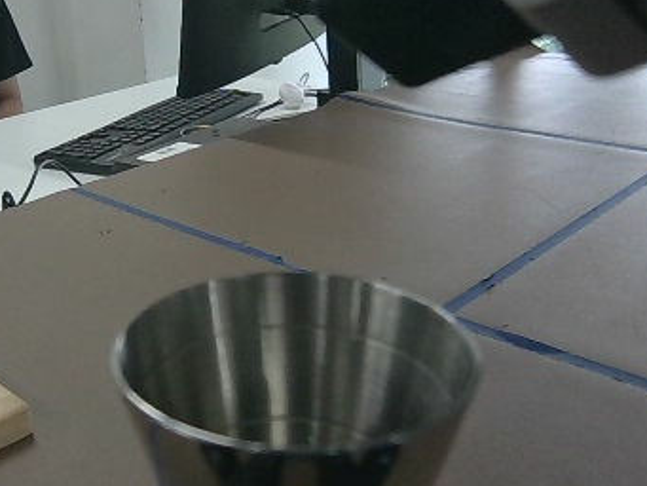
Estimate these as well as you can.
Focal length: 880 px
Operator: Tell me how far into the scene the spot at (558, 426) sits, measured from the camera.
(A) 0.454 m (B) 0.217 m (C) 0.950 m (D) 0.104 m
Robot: A
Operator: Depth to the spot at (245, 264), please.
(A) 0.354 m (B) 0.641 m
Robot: B
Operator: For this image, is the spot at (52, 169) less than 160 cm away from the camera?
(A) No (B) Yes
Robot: B
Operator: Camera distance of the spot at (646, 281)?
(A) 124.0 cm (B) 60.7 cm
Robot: B
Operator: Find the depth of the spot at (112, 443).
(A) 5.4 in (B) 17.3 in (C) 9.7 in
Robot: B
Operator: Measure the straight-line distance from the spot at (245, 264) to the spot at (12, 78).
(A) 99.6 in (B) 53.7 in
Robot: B
